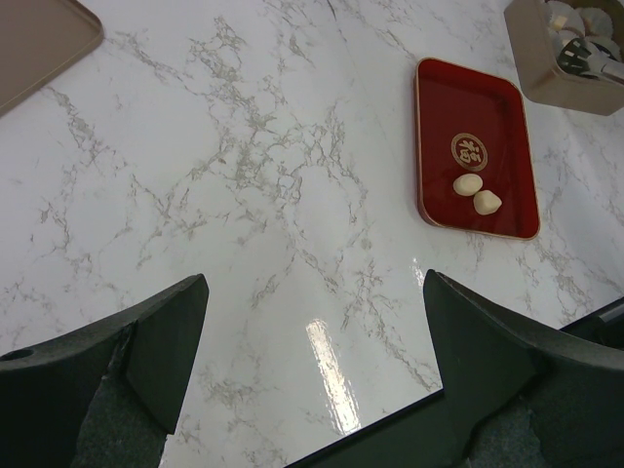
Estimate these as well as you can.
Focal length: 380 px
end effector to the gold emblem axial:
13 inches.
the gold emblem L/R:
Right.
